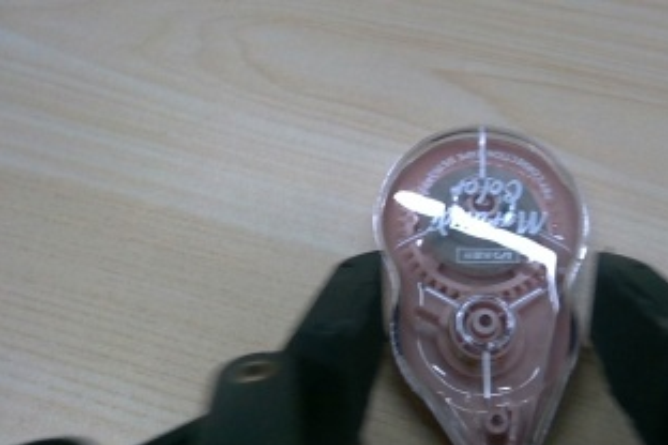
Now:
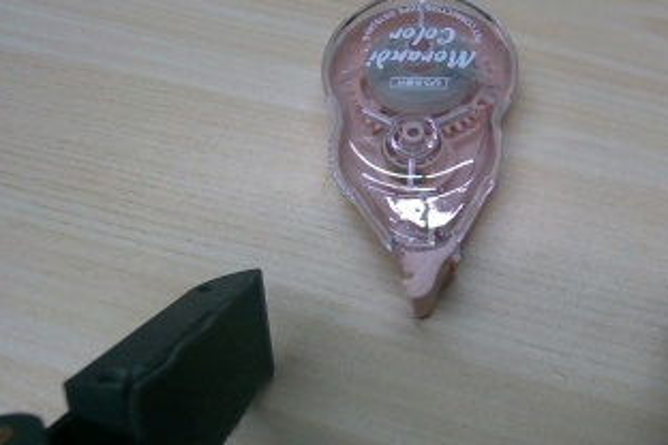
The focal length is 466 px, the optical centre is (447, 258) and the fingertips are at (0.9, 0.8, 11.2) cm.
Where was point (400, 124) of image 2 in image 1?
[470, 310]
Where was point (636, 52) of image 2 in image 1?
out of view
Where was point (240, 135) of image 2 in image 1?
[284, 289]
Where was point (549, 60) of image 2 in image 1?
[609, 192]
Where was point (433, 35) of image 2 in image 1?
[498, 190]
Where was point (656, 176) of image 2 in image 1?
out of view
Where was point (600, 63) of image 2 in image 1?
[664, 196]
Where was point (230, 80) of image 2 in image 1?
[269, 215]
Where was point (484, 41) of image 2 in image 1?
[555, 198]
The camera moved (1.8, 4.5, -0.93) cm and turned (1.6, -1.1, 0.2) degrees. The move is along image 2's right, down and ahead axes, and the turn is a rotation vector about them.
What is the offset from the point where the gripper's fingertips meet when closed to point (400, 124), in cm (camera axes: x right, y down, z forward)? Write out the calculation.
Same point in image 1: (470, 310)
Lens distortion: small
Without the rotation = (470, 310) rotated by (-1.6, 1.1, -0.2) degrees = (479, 323)
Shift in y = 323 - 124 = 199 px
Pixels from centre = 323 - 258 = 65 px
Depth = (focal length * move down - pixels from centre * move ahead) / shift = (466 * 4.5 - 65 * (-0.93)) / 199 = (2097 - (-60.45)) / 199 = 2157.45 / 199 = 10.8 cm
Right of the camera = (x - centre x) * depth / focal length = (400 - 447) * 10.8 / 466 = -1.1 cm
Down from the camera = (y - centre y) * depth / focal length = (124 - 258) * 10.8 / 466 = -3.1 cm
Offset = (right, down, depth) - fingertips = (-1.1, -3.1, 10.8) - (0.9, 0.8, 11.2) = (-2.0, -3.9, -0.4) cm
Would the fingertips close on that exact spot? no
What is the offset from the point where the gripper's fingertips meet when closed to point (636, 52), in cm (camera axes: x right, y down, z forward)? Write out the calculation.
Same point in image 1: out of view, so can't triangulate
Depth by eye ~ 14.3 cm
Right of the camera = (x - centre x) * depth / focal length = (636 - 447) * 14.3 / 466 = 5.8 cm
Down from the camera = (y - centre y) * depth / focal length = (52 - 258) * 14.3 / 466 = -6.3 cm
Offset = (right, down, depth) - fingertips = (5.8, -6.3, 14.3) - (0.9, 0.8, 11.2) = (4.9, -7.1, 3.1) cm
Would the fingertips close on that exact spot? no
